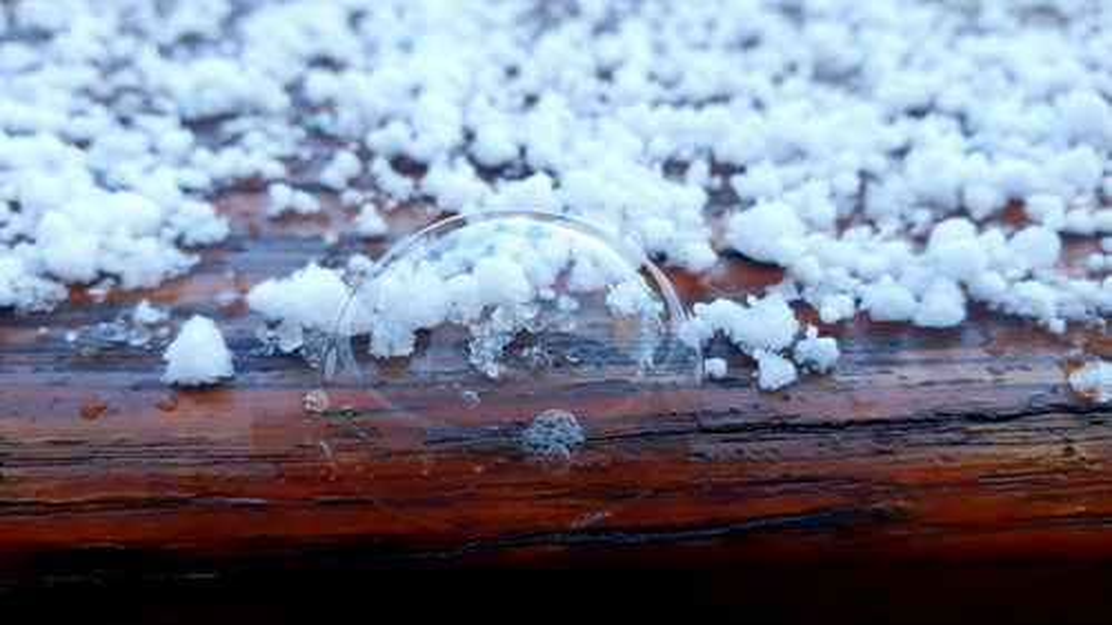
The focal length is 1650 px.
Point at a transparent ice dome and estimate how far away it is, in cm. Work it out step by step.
Position in the image: (510, 350)
Opposite edges: (323, 363), (697, 341)
Size in the image = √((697 − 323)² + (363 − 341)²) = 375 px
Actual size ≈ 3.2 cm
Depth = focal length × actual size / size in the image = 1650 × 3.2 / 375 = 14.1 cm
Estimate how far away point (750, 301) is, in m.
0.148
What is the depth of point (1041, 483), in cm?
13.3
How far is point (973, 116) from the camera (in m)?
0.183
